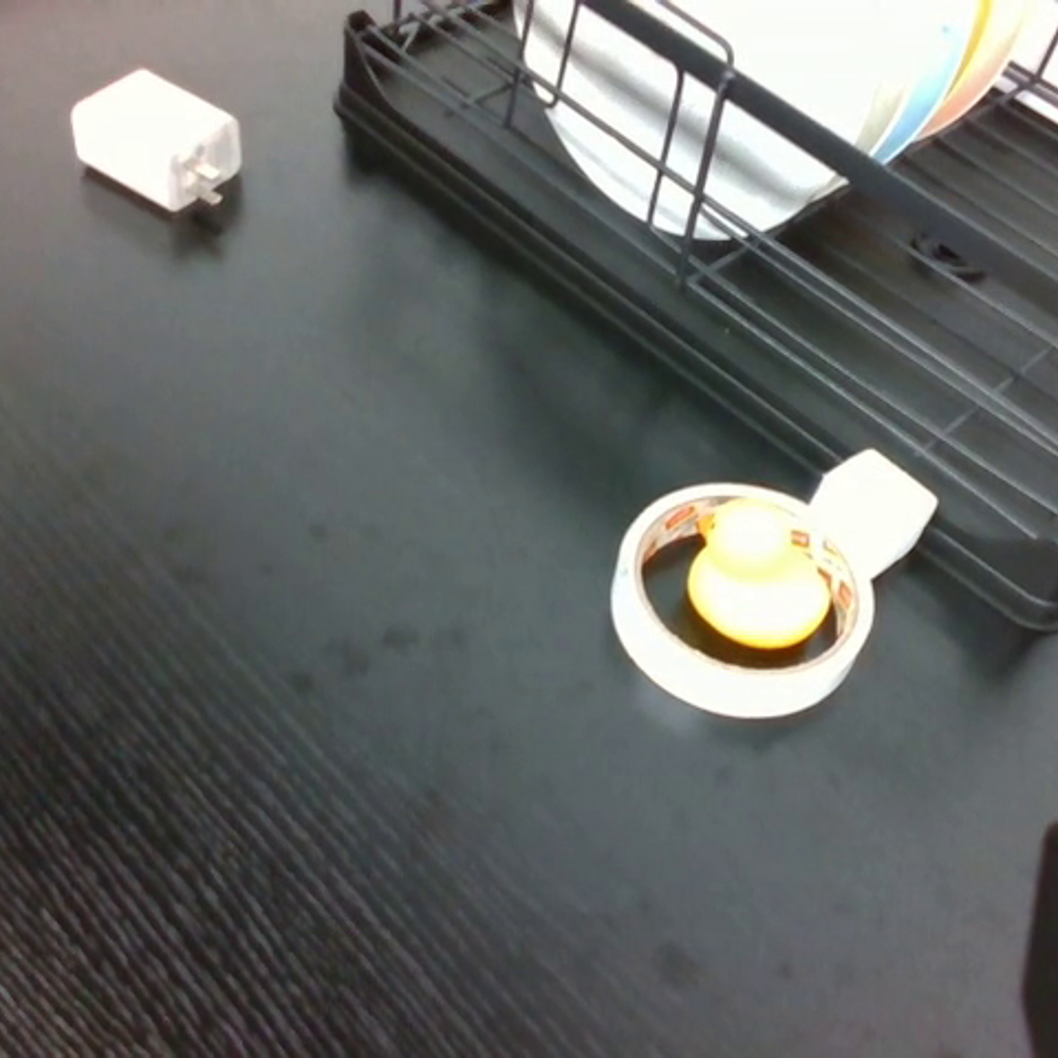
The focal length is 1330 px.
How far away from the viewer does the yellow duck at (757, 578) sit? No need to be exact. Close to 47 centimetres.
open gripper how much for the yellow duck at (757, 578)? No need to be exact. Around 5 centimetres across.
